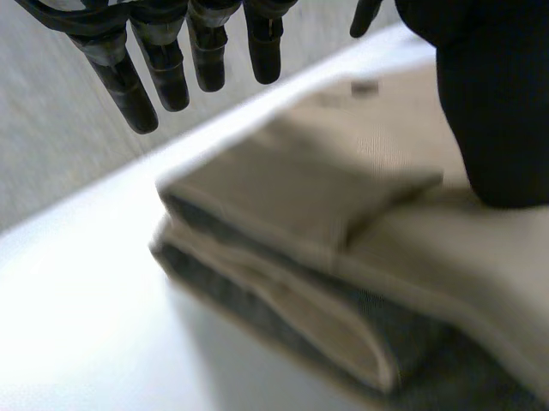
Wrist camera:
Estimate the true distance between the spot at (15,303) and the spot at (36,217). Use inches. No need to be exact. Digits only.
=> 11
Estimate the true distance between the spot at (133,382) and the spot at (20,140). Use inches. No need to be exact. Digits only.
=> 19
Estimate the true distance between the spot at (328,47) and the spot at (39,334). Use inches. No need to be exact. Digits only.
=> 29
